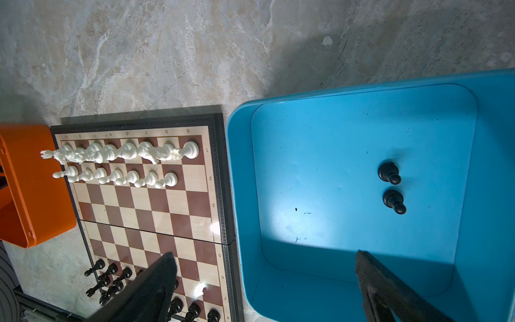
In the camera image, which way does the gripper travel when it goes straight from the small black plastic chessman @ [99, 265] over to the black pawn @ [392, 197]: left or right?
Right.
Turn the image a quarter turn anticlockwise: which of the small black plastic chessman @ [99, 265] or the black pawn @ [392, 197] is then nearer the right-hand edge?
The small black plastic chessman.
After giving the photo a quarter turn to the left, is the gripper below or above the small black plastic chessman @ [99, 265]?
Above.
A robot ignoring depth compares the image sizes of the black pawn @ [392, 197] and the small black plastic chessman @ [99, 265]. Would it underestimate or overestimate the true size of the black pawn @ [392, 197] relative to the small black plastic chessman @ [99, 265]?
Overestimate.
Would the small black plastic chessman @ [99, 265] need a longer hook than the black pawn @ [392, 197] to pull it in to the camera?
Yes.
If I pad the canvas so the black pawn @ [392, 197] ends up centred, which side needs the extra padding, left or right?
Right.
